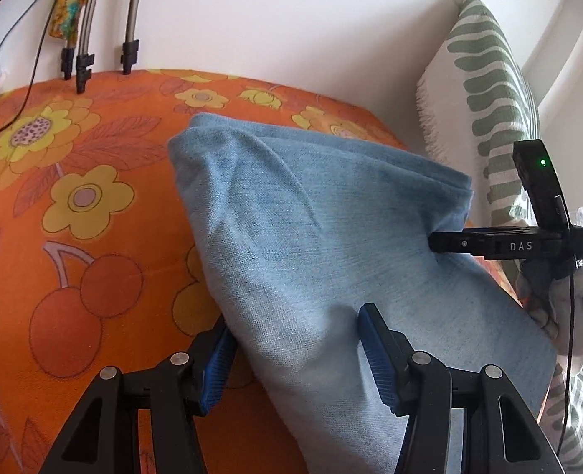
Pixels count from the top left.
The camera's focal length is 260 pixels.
The point at 116,103 — depth?
Answer: 8.0 inches.
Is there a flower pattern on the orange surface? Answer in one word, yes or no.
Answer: Yes
Give an estimate of the distance between the spot at 306,233 and the green-patterned fringed cushion at 485,90.
Answer: 19.0 inches or so.
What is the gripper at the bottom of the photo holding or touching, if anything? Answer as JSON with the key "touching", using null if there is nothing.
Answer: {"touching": "blue-grey cloth"}
Taking the point at 214,415 as the closer one, how much farther is the green-patterned fringed cushion at 485,90?
Answer: Approximately 8.9 inches.
I want to know how far the spot at 306,233 is from the camera.
Answer: Roughly 4.7 inches from the viewpoint.
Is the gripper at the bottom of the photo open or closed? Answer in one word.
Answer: Open
